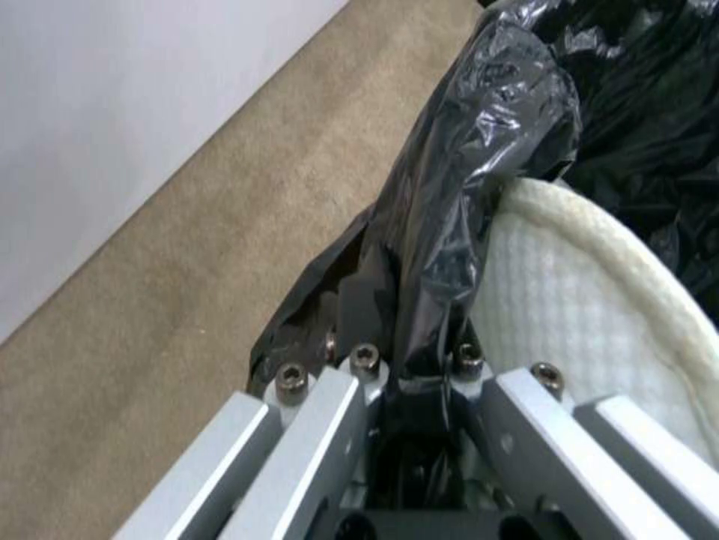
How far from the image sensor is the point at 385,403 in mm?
94

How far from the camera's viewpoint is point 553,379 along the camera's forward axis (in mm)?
90

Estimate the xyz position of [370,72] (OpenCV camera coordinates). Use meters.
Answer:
(0.027, -0.343, 0.859)

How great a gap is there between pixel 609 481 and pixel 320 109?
750mm

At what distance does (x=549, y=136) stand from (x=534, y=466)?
80 millimetres

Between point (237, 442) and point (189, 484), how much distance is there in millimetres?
10

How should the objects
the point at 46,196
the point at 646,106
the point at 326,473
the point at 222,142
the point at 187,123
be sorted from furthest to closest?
the point at 222,142
the point at 187,123
the point at 46,196
the point at 646,106
the point at 326,473

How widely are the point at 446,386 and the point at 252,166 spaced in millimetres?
597

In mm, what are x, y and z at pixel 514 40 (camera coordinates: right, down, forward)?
(53, -58, 126)

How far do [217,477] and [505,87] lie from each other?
11.4cm

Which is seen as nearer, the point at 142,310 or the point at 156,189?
the point at 142,310

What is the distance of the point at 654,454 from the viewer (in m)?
0.067

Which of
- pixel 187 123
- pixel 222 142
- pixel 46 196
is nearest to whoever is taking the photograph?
pixel 46 196

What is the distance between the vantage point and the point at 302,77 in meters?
0.763

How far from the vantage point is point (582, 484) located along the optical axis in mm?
62

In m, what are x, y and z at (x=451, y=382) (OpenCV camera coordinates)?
(0.025, 0.023, 0.098)

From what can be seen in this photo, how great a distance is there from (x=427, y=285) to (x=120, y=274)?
1.686 ft

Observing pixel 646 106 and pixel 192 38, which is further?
pixel 192 38

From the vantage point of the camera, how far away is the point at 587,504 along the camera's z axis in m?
0.061

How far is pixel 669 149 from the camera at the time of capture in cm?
16.4

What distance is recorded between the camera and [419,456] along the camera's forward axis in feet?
0.315

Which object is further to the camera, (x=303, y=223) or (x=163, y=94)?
(x=303, y=223)

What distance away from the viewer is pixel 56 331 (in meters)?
0.437
